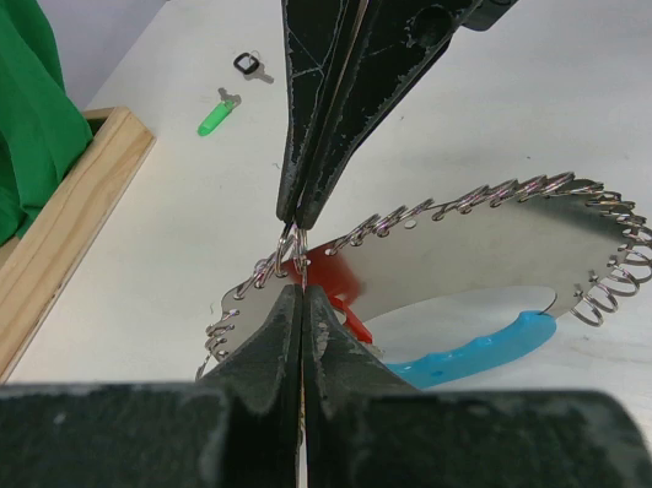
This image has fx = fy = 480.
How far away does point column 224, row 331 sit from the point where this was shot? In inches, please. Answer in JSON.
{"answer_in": 7.3}

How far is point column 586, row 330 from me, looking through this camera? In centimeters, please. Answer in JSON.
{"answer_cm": 24.5}

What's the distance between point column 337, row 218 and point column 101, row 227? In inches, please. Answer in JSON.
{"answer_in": 10.4}

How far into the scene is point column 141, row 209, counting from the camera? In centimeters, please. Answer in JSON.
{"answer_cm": 46.3}

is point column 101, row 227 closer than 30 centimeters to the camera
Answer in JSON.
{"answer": false}

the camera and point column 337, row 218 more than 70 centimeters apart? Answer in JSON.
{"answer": false}

